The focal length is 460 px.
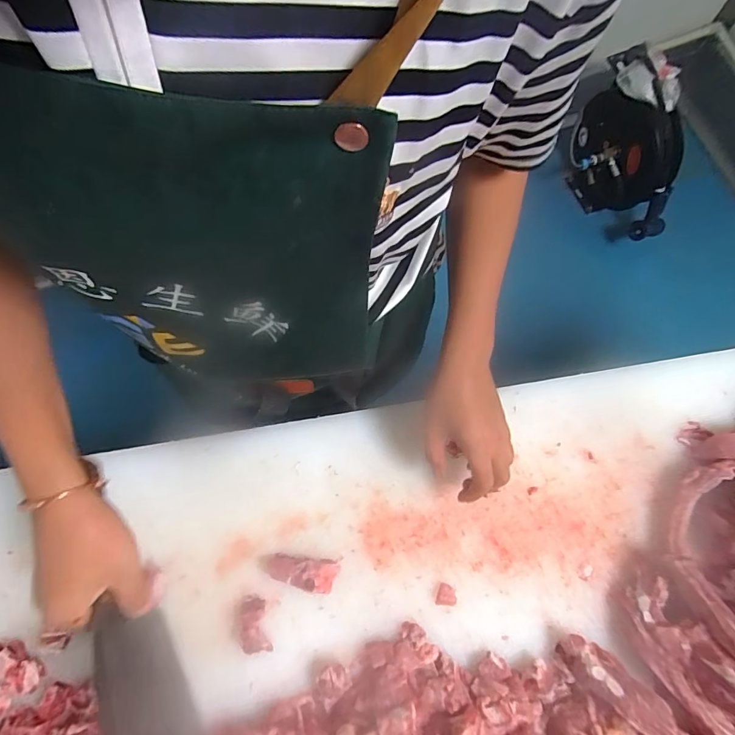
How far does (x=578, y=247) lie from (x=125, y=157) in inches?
59.08

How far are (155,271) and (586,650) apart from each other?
0.528 meters

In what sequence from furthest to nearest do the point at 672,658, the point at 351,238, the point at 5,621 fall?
1. the point at 5,621
2. the point at 672,658
3. the point at 351,238

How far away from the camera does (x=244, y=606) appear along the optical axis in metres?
0.508

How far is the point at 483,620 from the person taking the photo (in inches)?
20.14

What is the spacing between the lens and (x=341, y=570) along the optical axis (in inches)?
20.92

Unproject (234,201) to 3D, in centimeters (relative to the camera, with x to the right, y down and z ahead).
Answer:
(-6.2, -7.7, 21.3)

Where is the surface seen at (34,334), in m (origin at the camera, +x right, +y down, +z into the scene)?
(-0.279, -0.028, 0.383)

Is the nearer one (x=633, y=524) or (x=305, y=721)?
(x=305, y=721)

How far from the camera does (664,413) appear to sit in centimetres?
56.8

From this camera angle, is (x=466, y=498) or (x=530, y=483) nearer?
(x=466, y=498)

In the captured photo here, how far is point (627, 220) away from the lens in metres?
1.325

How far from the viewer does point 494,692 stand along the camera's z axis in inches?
18.35

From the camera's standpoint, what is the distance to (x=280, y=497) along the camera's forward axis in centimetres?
55.5

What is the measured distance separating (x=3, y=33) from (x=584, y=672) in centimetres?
62.1

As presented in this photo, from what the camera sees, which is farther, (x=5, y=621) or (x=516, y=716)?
(x=5, y=621)

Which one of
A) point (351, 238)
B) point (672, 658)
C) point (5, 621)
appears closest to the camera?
point (351, 238)

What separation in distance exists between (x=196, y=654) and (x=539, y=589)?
1.275 feet

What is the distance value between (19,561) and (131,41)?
1.983 ft

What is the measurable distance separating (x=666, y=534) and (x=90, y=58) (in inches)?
24.53

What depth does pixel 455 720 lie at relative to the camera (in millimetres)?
449

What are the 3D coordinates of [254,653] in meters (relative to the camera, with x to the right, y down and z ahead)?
(-0.124, 0.313, 0.502)

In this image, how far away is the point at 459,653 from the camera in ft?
1.646
